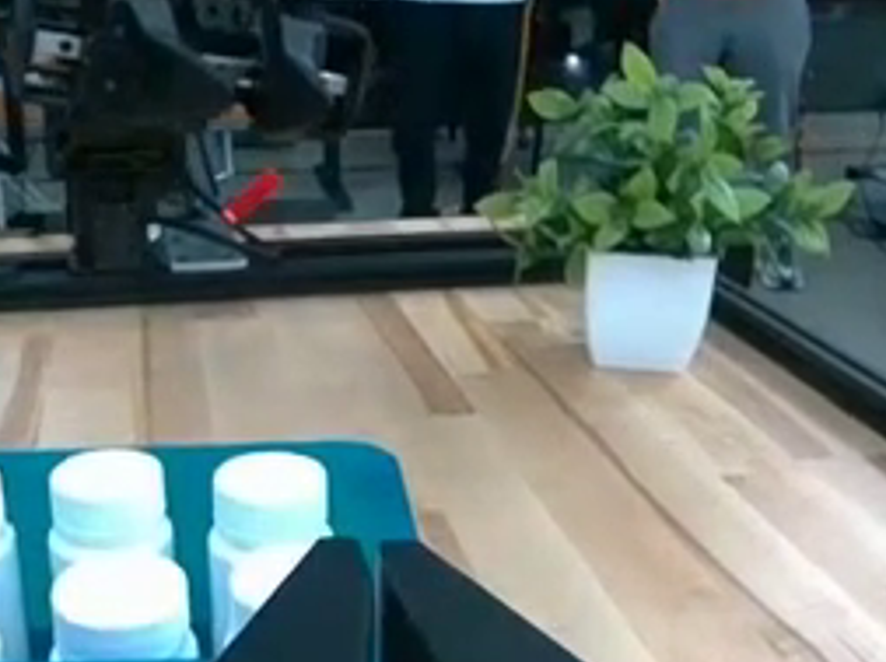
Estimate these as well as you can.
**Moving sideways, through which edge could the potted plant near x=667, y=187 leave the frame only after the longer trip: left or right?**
left

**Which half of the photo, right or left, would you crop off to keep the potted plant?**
left

